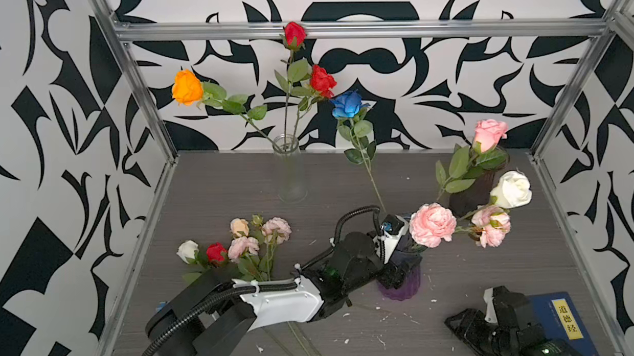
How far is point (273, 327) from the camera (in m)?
0.887
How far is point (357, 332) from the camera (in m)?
0.880
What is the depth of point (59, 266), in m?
0.792
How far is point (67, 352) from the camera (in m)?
0.809
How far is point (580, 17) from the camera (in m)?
0.960
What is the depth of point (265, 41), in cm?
99.8
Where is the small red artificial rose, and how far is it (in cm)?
(295, 34), 90.5 cm
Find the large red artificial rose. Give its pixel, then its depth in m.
(322, 84), 0.938 m
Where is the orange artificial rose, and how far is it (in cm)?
(189, 88), 77.4 cm
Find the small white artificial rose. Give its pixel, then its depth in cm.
(188, 251), 96.7 cm
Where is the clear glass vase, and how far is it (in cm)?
(292, 179), 111.2 cm
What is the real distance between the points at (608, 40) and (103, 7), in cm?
122.8
